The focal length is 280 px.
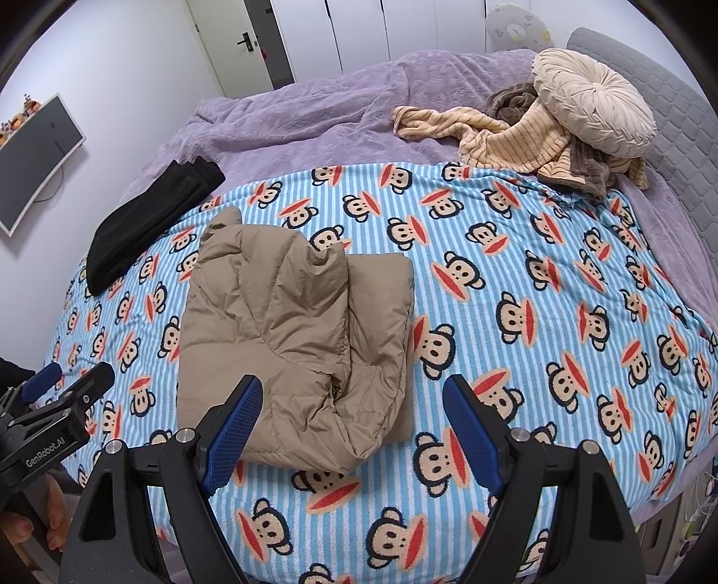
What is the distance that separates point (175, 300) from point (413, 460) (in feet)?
1.583

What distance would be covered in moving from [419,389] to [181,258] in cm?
52.4

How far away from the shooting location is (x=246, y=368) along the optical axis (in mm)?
263

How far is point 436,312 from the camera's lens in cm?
38.0

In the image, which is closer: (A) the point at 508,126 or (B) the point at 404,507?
(B) the point at 404,507

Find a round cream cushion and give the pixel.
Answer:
(592,103)

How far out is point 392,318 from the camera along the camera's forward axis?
10.85 inches

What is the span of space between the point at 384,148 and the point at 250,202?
0.354m

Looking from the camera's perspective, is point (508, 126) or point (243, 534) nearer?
point (243, 534)

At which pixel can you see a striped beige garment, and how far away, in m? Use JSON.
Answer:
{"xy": [506, 139], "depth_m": 0.476}

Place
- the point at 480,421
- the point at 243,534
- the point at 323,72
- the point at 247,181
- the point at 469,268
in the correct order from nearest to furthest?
the point at 480,421, the point at 243,534, the point at 469,268, the point at 247,181, the point at 323,72

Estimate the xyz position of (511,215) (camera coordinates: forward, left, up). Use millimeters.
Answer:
(439, -301, 173)

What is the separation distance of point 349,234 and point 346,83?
0.786m

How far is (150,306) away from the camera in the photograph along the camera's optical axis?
45.9cm

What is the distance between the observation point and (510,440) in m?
0.069

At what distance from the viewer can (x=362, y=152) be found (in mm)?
609

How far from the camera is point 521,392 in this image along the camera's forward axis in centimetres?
30.7

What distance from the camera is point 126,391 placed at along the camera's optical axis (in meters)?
0.376

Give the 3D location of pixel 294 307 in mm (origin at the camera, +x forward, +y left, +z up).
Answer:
(289, 61, -1)
